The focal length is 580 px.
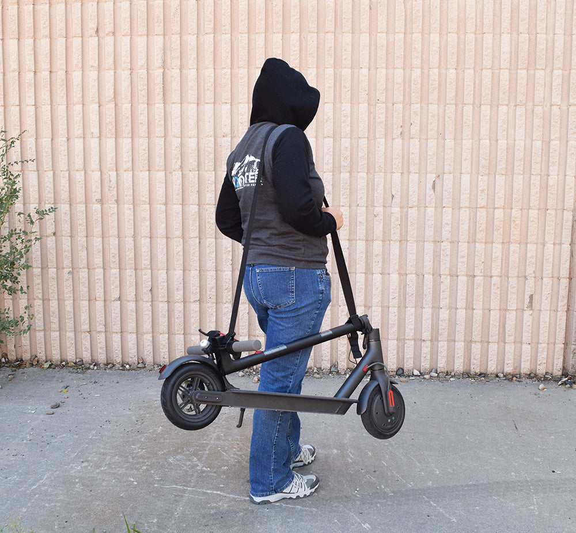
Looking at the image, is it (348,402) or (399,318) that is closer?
(348,402)

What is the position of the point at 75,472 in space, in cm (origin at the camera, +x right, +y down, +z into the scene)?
(-112, 109, 308)

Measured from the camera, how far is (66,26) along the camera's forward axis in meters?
4.42

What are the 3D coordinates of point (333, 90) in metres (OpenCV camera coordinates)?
(0.34, -1.31, 4.32)

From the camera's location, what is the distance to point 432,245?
4.42m

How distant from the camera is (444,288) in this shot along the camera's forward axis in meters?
4.47

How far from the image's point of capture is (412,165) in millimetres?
4340

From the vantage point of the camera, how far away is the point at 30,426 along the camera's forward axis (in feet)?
12.0

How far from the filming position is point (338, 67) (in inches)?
170

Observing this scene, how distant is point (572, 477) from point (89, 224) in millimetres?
3705

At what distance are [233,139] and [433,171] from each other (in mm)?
1526

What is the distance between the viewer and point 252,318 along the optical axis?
4.57 m

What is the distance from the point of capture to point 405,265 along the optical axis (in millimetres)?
4461

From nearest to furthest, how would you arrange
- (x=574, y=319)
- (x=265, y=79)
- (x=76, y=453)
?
(x=265, y=79)
(x=76, y=453)
(x=574, y=319)

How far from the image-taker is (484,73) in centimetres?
425

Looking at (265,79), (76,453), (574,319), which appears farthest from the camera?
(574,319)

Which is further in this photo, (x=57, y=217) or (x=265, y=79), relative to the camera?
(x=57, y=217)

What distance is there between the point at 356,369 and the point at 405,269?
188 cm

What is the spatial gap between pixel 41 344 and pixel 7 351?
11.7 inches

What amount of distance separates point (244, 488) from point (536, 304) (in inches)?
107

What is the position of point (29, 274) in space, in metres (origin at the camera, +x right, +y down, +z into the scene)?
(-2.07, 0.07, 4.65)

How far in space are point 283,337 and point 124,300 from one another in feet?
7.90
